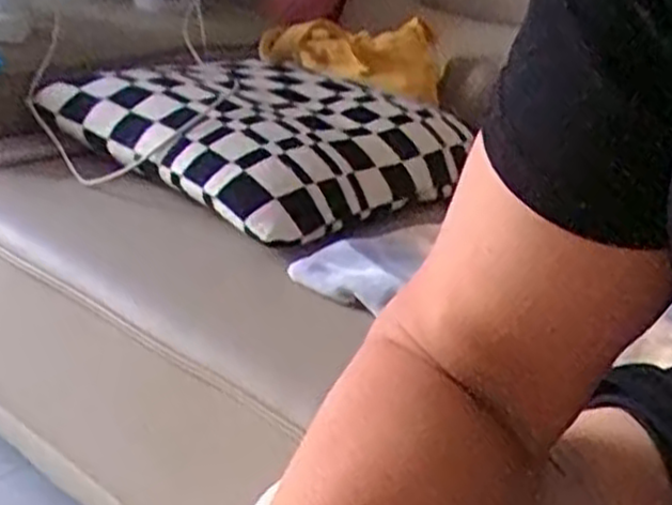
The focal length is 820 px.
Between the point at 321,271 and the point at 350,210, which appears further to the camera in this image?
the point at 350,210

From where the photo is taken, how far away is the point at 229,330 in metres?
0.667

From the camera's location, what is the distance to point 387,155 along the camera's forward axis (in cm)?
88.7

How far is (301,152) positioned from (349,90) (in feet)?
0.676

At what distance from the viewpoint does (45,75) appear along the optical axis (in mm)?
918

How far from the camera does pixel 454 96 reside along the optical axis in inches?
44.81

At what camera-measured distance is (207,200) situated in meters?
0.794

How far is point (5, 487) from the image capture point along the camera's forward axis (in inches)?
39.99

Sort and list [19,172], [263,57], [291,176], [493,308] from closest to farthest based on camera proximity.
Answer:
[493,308], [291,176], [19,172], [263,57]

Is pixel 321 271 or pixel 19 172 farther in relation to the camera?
pixel 19 172

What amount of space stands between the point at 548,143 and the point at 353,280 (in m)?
0.408

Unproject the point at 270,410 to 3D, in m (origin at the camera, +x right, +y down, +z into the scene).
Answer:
(-0.048, 0.117, 0.607)

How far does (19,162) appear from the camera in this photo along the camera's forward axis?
0.892 m

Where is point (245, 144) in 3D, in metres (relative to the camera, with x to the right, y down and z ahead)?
(-0.089, -0.105, 0.800)

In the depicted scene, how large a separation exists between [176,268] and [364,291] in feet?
0.669

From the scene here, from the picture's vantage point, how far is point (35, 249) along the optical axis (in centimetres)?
76.5

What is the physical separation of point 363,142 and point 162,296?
0.975 ft

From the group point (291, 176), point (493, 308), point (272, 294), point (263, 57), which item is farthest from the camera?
point (263, 57)

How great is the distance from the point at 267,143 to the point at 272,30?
0.388 meters

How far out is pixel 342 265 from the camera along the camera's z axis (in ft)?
2.308

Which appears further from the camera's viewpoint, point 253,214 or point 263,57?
point 263,57

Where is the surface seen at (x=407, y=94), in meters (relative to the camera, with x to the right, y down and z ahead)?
(0.093, -0.204, 1.065)

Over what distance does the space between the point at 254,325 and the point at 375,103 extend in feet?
1.321
